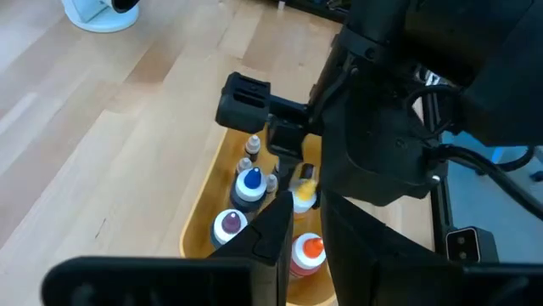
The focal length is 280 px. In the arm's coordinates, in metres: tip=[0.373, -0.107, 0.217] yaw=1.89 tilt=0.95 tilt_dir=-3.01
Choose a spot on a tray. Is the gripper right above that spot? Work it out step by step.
Tray: at (311, 289)
Going straight down, the gripper lands at: (232, 286)
Gap right in the image ≈ 0.067 m
Gap up in the image ≈ -0.008 m
Image right, in the arm's axes = (cos(yaw), sin(yaw)) = (cos(1.89), sin(1.89)) = (-0.314, 0.949)
Image up, in the arm's axes = (-sin(yaw), cos(yaw)) = (-0.949, -0.314)
Move = gap right · image right + gap up · image up = 0.067 · (-0.314, 0.949) + (-0.008) · (-0.949, -0.314) = (-0.013, 0.066) m
Target = tip + move = (0.373, -0.107) + (-0.013, 0.066) = (0.360, -0.041) m
Distance to move = √((-0.013)² + 0.066²) = 0.067 m
Lined up (within 0.02 m)? 0.067 ≥ 0.02, so no
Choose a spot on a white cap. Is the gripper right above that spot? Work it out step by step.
White cap: at (253, 143)
Going straight down, the gripper lands at: (232, 286)
Gap right in the image ≈ 0.008 m
Gap up in the image ≈ 0.152 m
Image right, in the arm's axes = (cos(yaw), sin(yaw)) = (cos(1.89), sin(1.89)) = (-0.314, 0.949)
Image up, in the arm's axes = (-sin(yaw), cos(yaw)) = (-0.949, -0.314)
Move = gap right · image right + gap up · image up = 0.008 · (-0.314, 0.949) + 0.152 · (-0.949, -0.314) = (-0.147, -0.040) m
Target = tip + move = (0.373, -0.107) + (-0.147, -0.040) = (0.226, -0.147) m
Distance to move = √((-0.147)² + (-0.040)²) = 0.152 m
Lined up (within 0.02 m)? 0.152 ≥ 0.02, so no
